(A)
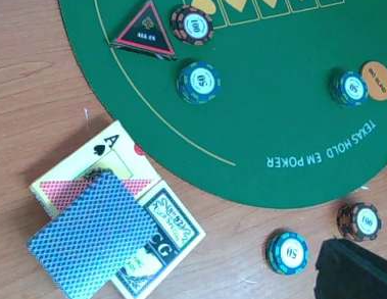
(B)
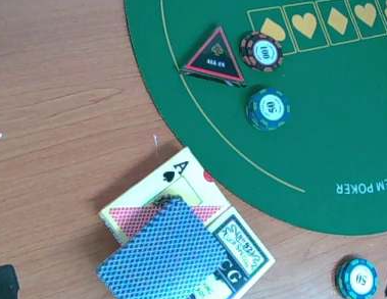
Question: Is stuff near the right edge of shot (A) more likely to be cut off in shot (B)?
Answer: yes

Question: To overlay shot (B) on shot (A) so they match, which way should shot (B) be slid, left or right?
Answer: left

